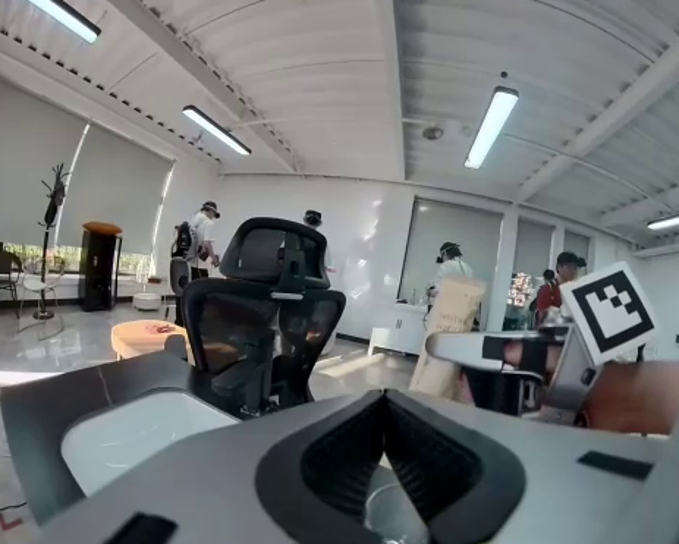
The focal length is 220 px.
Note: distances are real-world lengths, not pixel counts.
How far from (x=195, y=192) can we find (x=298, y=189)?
6.568 ft

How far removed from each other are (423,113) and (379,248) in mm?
2046

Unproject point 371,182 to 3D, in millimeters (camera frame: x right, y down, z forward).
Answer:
(512, -1531, 3611)

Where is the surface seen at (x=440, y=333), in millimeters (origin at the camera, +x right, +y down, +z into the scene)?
(91, 57, 182)

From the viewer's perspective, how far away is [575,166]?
160.6 cm

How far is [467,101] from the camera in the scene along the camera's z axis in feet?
5.18

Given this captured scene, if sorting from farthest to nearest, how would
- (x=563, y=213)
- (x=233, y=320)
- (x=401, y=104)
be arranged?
(x=563, y=213), (x=401, y=104), (x=233, y=320)

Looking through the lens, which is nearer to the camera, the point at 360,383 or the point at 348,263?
the point at 360,383

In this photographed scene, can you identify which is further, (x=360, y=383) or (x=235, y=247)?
(x=360, y=383)

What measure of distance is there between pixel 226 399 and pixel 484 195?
3983mm

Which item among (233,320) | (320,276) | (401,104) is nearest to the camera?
(233,320)

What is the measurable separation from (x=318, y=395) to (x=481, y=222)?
345.7 centimetres

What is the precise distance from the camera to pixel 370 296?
3.48m

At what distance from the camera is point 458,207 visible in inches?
128.36

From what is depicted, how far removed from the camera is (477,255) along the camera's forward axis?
312.9cm

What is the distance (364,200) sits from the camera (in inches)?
142.34

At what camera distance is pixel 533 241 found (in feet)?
9.42

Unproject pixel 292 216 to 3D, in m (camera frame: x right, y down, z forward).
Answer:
(-0.827, -0.966, 3.855)

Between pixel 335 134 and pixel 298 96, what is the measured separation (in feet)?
2.45

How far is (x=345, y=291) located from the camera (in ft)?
11.70

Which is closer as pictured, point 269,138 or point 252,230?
point 252,230

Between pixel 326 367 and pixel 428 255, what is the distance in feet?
7.50

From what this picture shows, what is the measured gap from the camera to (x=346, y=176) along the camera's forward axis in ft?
12.12
